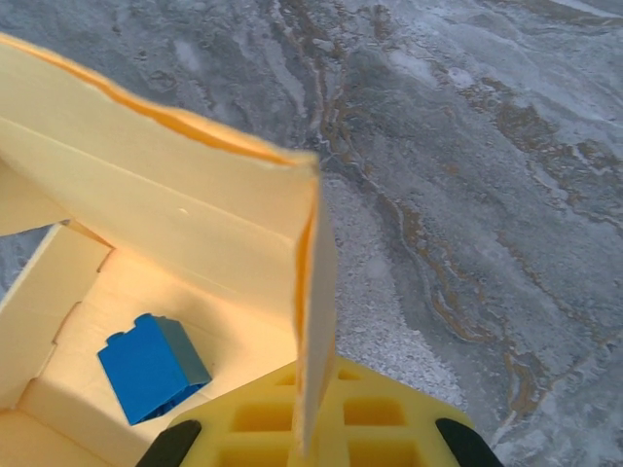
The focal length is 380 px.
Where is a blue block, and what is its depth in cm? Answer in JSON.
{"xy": [151, 368], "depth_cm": 17.5}
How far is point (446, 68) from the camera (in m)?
0.24
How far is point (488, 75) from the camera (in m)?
0.24
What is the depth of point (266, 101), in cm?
25.1
